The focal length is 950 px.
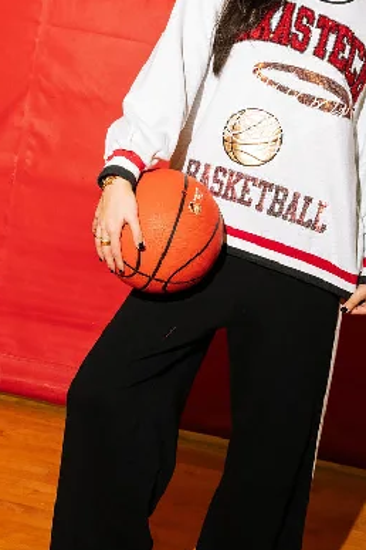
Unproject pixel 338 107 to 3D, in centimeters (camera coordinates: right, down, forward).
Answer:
(30, -32, 182)

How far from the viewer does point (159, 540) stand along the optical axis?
100.0 inches

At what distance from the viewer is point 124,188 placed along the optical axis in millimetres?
1724

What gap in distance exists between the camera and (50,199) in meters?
3.20

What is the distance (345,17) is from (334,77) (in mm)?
138

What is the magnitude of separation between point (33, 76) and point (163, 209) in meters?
1.62

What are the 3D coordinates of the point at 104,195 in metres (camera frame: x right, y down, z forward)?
(-0.15, -0.15, 1.76)

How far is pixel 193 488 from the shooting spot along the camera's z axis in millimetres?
2876

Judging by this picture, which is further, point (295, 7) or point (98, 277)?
point (98, 277)

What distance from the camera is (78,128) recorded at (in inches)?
124

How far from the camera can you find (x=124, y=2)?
3.07 m

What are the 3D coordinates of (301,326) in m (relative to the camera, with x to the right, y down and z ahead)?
(0.23, 0.10, 1.84)

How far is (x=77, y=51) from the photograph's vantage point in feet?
10.2

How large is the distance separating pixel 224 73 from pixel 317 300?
0.48 m

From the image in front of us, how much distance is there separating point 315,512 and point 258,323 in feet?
4.09

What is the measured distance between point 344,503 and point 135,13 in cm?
169

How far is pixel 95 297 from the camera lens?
10.6 feet

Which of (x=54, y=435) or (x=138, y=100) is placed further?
(x=54, y=435)

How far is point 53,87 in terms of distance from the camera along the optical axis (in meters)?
3.15

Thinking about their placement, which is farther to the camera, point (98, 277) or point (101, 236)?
point (98, 277)

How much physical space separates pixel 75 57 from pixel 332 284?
1619mm
